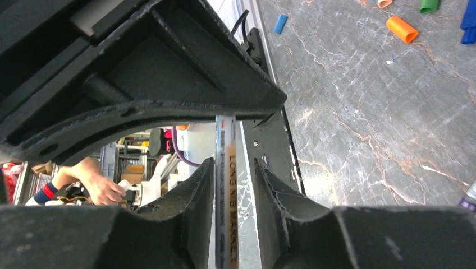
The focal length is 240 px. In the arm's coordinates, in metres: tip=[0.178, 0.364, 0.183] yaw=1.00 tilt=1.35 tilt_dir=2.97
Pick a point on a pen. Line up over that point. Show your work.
Pen: pixel (226, 185)
Where the gripper would land: (389, 173)
Offset right in the picture ≈ 0.024 m (as if seen from straight overhead; perspective puts the point's pixel left of the landing spot)
Offset up in the picture ≈ -0.014 m
Picture right, in the arm's axes = (cos(yaw), sin(yaw)) = (cos(1.00), sin(1.00)) = (0.540, 0.841)
Picture up, in the arm's axes = (-sin(yaw), cos(yaw)) = (-0.841, 0.540)
Move = offset right × picture right + offset up × picture up = 0.024 × (0.540, 0.841) + (-0.014) × (-0.841, 0.540) = (0.025, 0.013) m
New position = tip + move = (0.178, 0.364) + (0.025, 0.013) = (0.203, 0.377) m
Distance to move = √(0.025² + 0.013²) = 0.028 m
Lined up before the move (within 0.02 m)? 0.028 ≥ 0.02, so no
